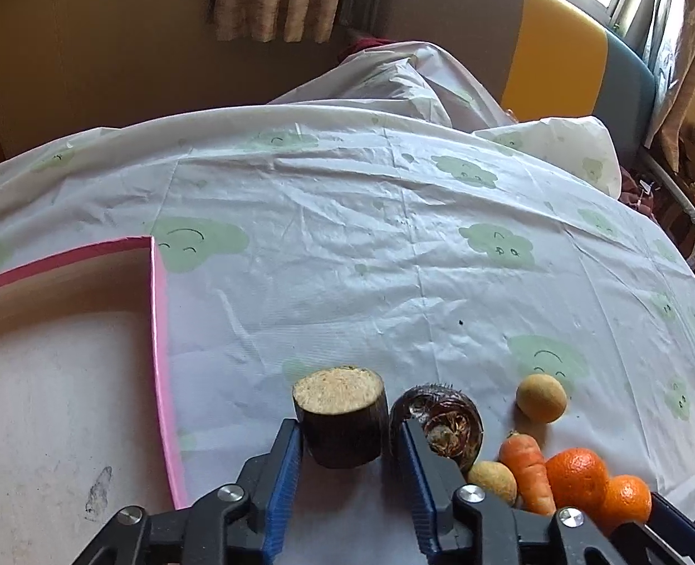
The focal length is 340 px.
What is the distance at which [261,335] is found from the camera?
6.34 inches

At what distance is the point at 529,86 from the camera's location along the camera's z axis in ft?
2.62

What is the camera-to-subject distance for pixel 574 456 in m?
0.12

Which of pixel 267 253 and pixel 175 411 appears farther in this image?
pixel 267 253

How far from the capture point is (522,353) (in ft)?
0.60

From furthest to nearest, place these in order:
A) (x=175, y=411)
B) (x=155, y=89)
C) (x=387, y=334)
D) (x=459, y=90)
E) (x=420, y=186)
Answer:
(x=155, y=89) > (x=459, y=90) > (x=420, y=186) > (x=387, y=334) > (x=175, y=411)

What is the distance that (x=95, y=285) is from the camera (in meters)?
0.14

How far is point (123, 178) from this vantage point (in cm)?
21.2

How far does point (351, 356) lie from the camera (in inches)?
6.39

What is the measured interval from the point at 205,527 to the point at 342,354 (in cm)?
11.2

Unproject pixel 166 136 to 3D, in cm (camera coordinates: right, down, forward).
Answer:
(-14.9, -12.8, 24.0)

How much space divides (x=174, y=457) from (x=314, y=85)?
613 mm

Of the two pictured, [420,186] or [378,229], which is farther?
[420,186]

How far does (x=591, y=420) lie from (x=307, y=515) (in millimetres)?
177

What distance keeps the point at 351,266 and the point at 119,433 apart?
0.493 ft

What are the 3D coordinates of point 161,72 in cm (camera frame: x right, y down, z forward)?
(-57.2, -68.9, 81.4)

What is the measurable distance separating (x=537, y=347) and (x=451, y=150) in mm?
216

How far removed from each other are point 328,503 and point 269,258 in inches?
5.16

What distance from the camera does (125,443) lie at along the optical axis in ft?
0.36

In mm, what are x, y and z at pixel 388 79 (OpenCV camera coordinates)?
(65, -336, 490)

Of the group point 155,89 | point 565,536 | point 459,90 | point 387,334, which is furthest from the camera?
point 155,89

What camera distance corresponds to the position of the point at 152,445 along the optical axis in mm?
114

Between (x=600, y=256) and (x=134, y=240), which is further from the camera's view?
(x=600, y=256)
